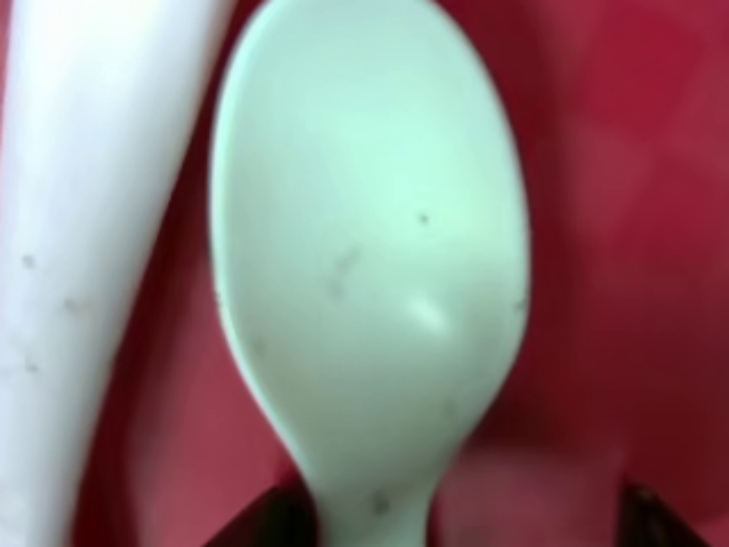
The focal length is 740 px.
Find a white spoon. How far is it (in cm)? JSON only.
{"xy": [367, 217], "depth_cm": 7.3}
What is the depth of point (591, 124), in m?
0.08
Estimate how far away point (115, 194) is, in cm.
7.3
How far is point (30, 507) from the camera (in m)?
0.09
